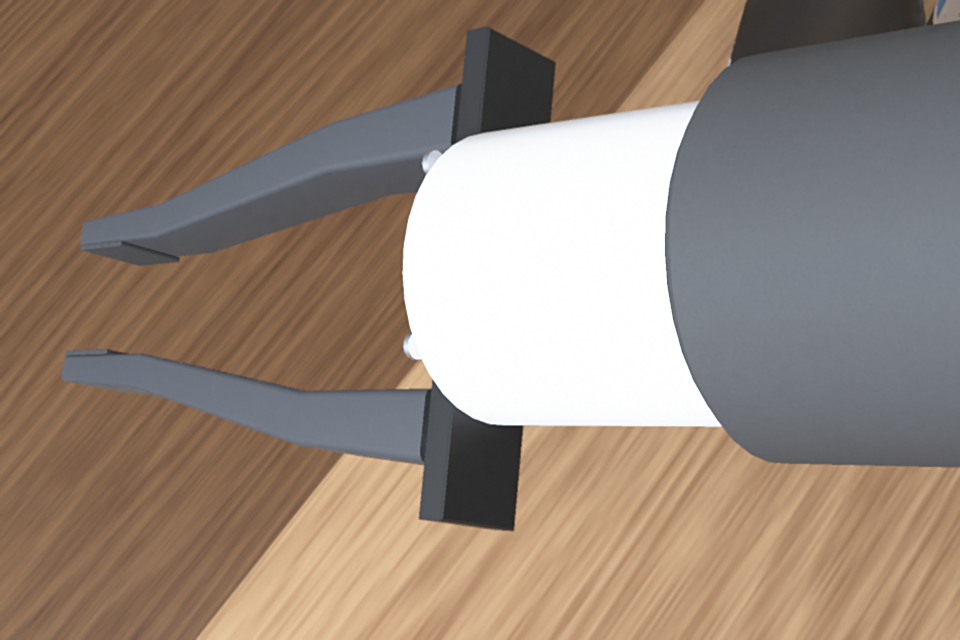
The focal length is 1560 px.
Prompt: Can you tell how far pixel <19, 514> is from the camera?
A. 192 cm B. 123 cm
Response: B

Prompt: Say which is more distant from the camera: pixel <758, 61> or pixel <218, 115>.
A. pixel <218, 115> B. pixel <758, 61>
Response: A

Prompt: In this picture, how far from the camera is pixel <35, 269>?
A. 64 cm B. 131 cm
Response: B

